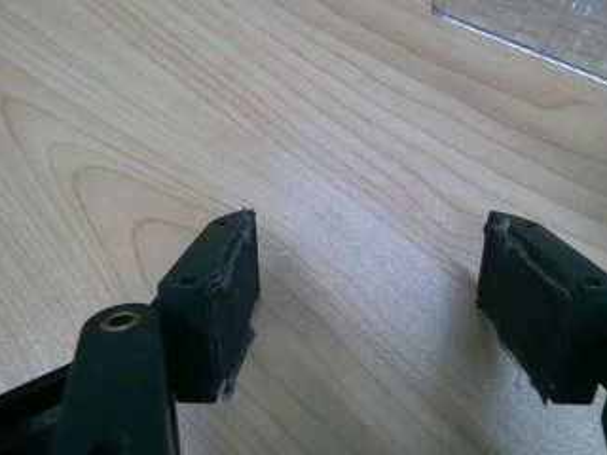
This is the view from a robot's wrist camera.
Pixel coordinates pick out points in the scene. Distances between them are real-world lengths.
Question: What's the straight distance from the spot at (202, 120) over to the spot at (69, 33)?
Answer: 7.5 centimetres

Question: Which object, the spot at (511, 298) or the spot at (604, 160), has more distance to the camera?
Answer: the spot at (604, 160)

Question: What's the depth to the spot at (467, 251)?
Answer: 11.0 centimetres

